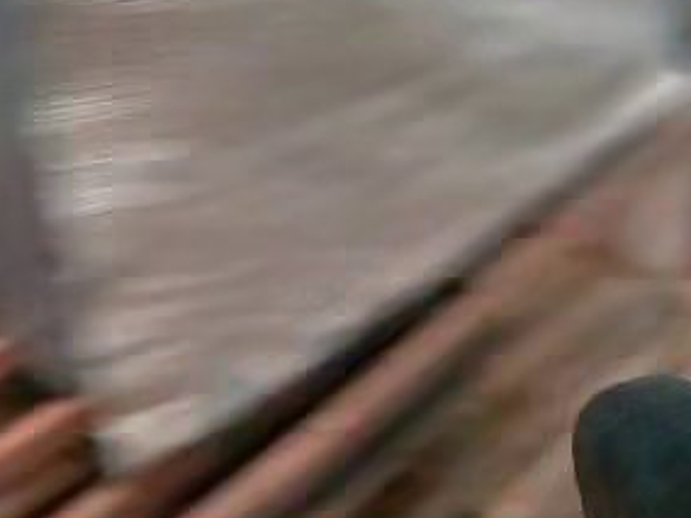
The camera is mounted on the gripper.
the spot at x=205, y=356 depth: 0.300 metres
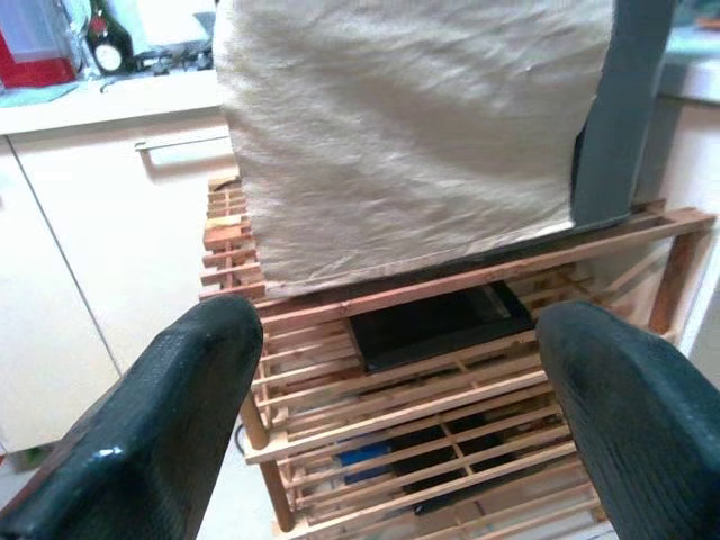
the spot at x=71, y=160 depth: 0.776 metres
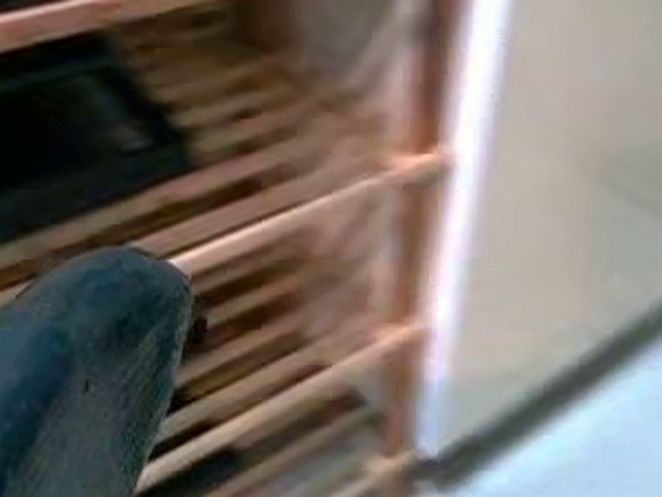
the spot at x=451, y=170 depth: 0.715 metres
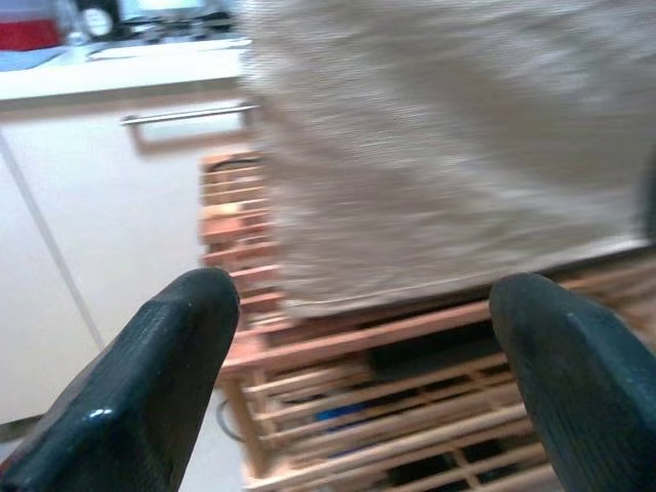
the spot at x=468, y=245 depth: 0.352 metres
